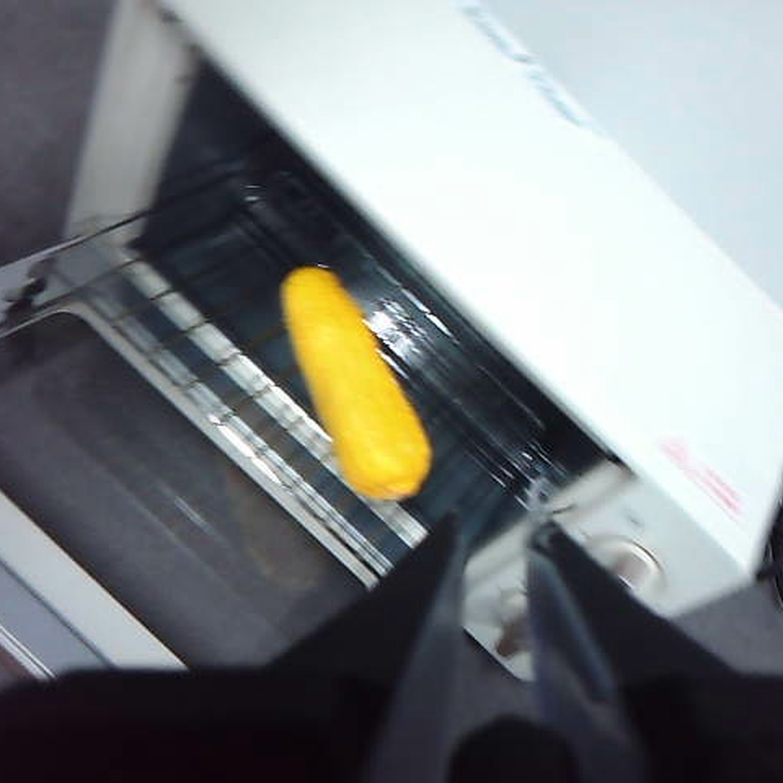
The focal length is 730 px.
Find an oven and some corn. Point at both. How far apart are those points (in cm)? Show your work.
Oven: pixel (606, 384), depth ~ 31.9 cm
Corn: pixel (380, 441), depth ~ 34.3 cm
Offset across the image ~ 10.5 cm
Depth offset = 34.3 - 31.9 = 2.4 cm
Total distance = sqrt(offset across the image**2 + depth offset**2) = sqrt(10.5**2 + 2.4**2) = 10.8 cm
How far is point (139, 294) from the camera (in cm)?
39.8
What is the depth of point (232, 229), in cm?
46.3
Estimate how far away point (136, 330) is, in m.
0.39
